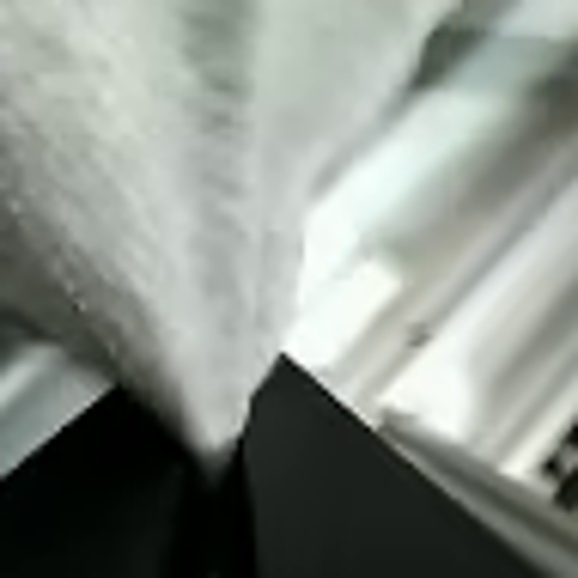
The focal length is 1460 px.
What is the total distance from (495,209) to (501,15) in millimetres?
87

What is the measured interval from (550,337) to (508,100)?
0.157 metres

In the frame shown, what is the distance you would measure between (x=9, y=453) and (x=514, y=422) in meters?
0.306

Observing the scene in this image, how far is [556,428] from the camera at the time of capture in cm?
70.3

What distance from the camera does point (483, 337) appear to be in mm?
600

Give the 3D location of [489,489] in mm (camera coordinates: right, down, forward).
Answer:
(68, 68, 508)

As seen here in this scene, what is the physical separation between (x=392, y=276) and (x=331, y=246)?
1.83 inches

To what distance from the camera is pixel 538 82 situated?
53.8 cm

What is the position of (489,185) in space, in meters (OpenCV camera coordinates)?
(0.074, -0.038, 0.545)

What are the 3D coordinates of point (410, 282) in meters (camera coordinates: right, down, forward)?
(0.044, -0.002, 0.532)

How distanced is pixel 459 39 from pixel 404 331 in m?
0.118

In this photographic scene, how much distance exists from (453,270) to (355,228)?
79 mm

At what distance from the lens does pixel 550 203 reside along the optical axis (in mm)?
592

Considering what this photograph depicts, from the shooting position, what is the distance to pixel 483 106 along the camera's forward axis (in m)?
0.516

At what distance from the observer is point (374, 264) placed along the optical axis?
50.6 cm

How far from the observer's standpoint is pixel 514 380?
0.640 m

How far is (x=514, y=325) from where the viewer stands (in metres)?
0.615

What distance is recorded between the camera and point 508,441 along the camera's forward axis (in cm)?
66.4
